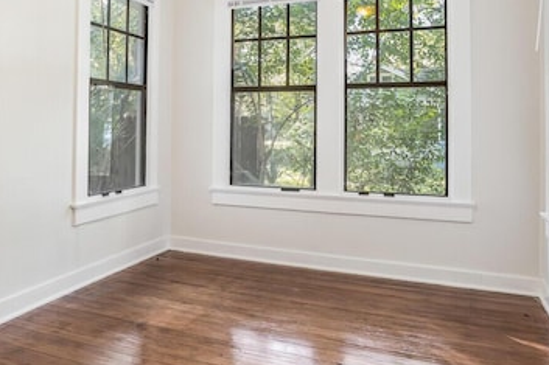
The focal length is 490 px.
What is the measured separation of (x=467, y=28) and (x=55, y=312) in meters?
3.46

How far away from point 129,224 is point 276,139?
1.45m

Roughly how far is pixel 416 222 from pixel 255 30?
210 centimetres

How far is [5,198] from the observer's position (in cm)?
278

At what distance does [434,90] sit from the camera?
3897 millimetres

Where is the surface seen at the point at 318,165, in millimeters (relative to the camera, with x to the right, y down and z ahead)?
(347, -154, 4127)

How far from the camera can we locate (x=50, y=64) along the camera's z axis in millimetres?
3025

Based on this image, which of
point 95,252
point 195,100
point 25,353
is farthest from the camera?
point 195,100

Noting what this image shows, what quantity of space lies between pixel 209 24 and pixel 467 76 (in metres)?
2.20

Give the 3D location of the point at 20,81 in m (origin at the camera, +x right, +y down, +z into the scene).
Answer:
(-1.56, -0.62, 2.80)

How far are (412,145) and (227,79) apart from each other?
167cm

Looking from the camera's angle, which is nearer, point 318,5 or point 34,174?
point 34,174

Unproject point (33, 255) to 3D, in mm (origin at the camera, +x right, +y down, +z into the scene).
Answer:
(-1544, 465, 3034)

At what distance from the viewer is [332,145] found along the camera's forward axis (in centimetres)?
408

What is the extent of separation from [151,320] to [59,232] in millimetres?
913

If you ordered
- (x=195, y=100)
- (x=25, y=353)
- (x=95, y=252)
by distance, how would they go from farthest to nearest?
(x=195, y=100)
(x=95, y=252)
(x=25, y=353)

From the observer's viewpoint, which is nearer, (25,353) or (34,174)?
(25,353)

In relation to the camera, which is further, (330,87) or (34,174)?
(330,87)

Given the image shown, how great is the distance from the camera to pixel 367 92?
158 inches

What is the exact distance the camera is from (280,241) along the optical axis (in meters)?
4.29

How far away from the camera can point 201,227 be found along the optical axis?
14.8 ft

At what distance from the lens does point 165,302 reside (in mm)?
3281

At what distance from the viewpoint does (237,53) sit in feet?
14.3
